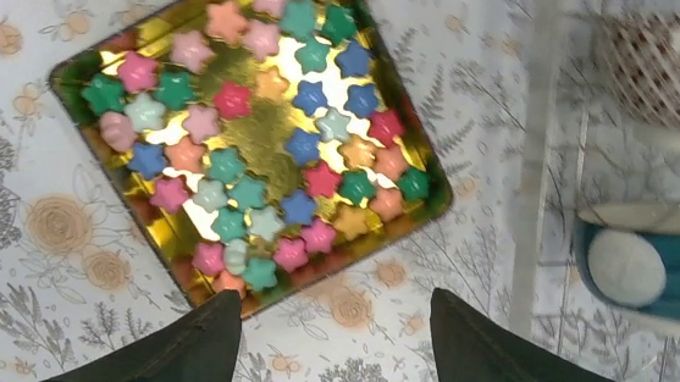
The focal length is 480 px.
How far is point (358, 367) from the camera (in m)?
0.367
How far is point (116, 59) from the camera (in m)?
0.275
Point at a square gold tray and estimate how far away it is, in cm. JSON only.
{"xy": [256, 129], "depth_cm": 30.4}
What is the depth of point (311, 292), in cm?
34.6
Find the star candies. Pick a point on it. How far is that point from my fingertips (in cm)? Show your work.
Where the fingertips would meet: at (335, 300), depth: about 14.9 cm
Star candies: at (233, 99), depth: about 29.1 cm
Ahead = object depth - fingertip depth = 29.1 - 14.9 = 14.2 cm
Right of the fingertips: about -6.3 cm
Down from the fingertips: about -10.4 cm
Total distance = sqrt(ahead^2 + right^2 + down^2) = sqrt(14.2^2 + (-6.3)^2 + (-10.4)^2) = 18.7 cm
